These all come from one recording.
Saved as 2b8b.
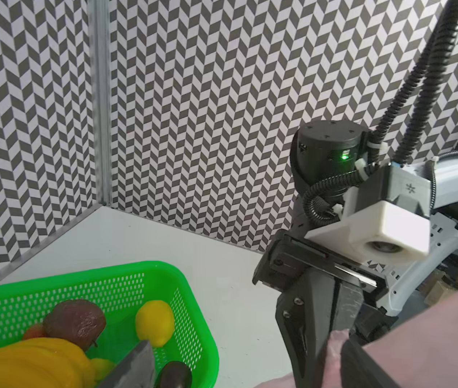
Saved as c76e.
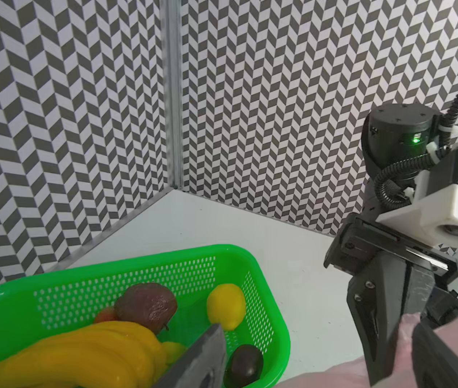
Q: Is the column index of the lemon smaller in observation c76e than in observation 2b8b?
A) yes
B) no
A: B)
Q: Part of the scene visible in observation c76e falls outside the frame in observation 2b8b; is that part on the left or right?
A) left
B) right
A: A)
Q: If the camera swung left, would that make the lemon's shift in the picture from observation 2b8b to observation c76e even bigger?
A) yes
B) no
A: A)
